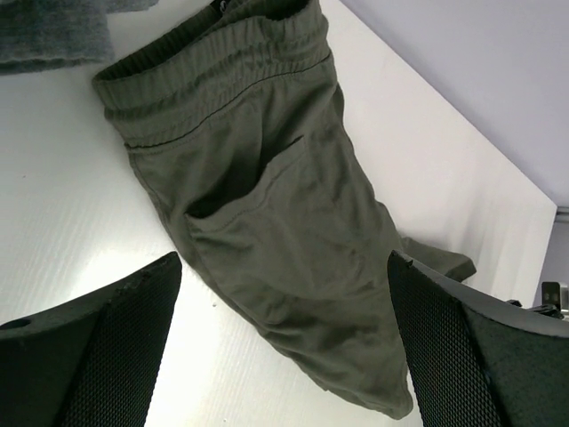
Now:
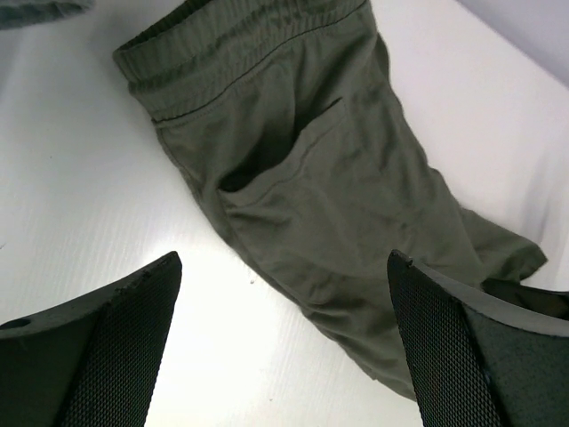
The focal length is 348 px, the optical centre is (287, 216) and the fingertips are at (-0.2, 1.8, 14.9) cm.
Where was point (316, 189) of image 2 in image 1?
[278, 218]
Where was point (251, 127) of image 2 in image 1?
[221, 158]
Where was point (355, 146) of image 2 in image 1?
[311, 179]
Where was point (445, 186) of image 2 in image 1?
[390, 218]
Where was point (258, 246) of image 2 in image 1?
[220, 270]
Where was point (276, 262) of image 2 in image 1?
[237, 285]
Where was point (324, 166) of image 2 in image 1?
[285, 197]
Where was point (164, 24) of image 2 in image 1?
[147, 59]
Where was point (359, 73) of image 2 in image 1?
[319, 115]
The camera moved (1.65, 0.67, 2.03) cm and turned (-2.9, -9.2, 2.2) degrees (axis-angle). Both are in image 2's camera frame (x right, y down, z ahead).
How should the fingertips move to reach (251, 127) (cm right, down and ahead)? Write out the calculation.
In image 1: (221, 158)
Lens distortion: small
Corrected for the turn = (221, 158) rotated by (2.9, 9.2, -2.2) degrees = (275, 142)
Shift in x = 275 - 251 = 24 px
Pixels from centre = 275 - 287 = -12 px
Depth = (focal length · move right - pixels from centre · move ahead) / shift = (348 · 1.65 - (-12) · 2.03) / 24 = (574.2 - (-24.36)) / 24 = 598.56 / 24 = 24.9 cm
Right of the camera = (x - centre x) · depth / focal length = (251 - 287) · 24.9 / 348 = -2.6 cm
Down from the camera = (y - centre y) · depth / focal length = (127 - 216) · 24.9 / 348 = -6.4 cm
Offset = (right, down, depth) - fingertips = (-2.6, -6.4, 24.9) - (-0.2, 1.8, 14.9) = (-2.4, -8.2, 10.0) cm
Would closing now pinch that exact spot? no
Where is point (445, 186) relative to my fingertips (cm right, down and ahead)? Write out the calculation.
In image 1: (390, 218)
Lens distortion: small
Corrected for the turn = (390, 218) rotated by (2.9, 9.2, -2.2) degrees = (454, 195)
Shift in x = 454 - 445 = 9 px, too small to triangulate
Depth by eye ≈ 33.2 cm
Right of the camera = (x - centre x) · depth / focal length = (445 - 287) · 33.2 / 348 = 15.1 cm
Down from the camera = (y - centre y) · depth / focal length = (186 - 216) · 33.2 / 348 = -2.9 cm
Offset = (right, down, depth) - fingertips = (15.1, -2.9, 33.2) - (-0.2, 1.8, 14.9) = (15.3, -4.7, 18.3) cm
Would closing now pinch that exact spot? no
